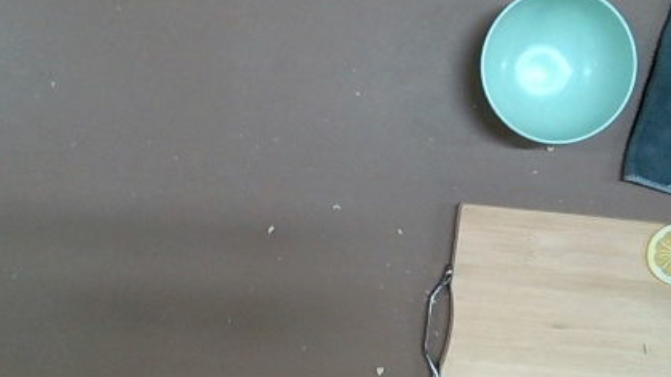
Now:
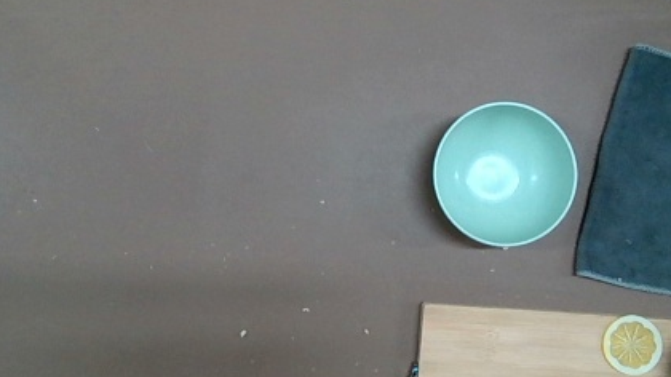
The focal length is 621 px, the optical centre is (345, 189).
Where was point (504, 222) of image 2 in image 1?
[552, 119]
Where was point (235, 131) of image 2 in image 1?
[266, 14]
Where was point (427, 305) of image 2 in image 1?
[465, 206]
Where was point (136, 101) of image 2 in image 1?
out of view
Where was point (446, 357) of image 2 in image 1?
[482, 259]
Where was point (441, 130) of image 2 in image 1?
[490, 16]
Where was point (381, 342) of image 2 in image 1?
[414, 243]
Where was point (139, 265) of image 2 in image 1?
[163, 155]
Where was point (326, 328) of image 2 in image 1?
[358, 226]
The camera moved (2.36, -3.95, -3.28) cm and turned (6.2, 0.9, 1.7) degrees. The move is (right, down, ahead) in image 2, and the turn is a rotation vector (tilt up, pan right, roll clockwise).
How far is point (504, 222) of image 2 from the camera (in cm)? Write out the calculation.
In image 1: (552, 119)
Lens distortion: small
Without the rotation = (552, 119) rotated by (-6.2, -0.9, -1.7) degrees = (539, 181)
Disparity in y = 181 - 222 = -41 px
Pixels from centre = 181 - 189 = -8 px
Depth = (focal length · move down - pixels from centre · move ahead) / disparity = (621 · (-3.95) - (-8) · (-3.28)) / (-41) = (-2452.95 - 26.24) / (-41) = -2479.19 / (-41) = 60.5 cm
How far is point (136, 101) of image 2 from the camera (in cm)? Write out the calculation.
In image 1: out of view, so can't triangulate
Estimated depth ≈ 61.8 cm
